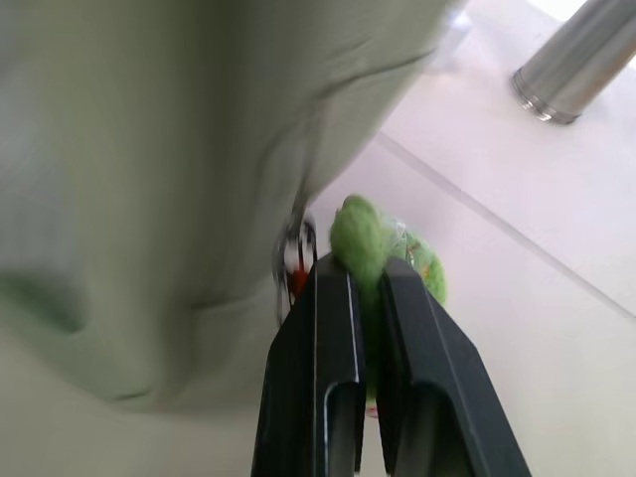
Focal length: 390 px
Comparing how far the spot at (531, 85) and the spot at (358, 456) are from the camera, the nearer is the spot at (358, 456).
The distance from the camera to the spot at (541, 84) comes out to 306 mm.
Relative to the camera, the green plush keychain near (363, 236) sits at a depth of 80 mm.
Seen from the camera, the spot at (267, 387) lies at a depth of 61 mm.
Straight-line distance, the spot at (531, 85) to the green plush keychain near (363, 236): 304 mm.
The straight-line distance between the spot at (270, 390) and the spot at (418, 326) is 26 mm.
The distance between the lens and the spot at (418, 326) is 66 mm.
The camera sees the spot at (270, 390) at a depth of 61 mm.
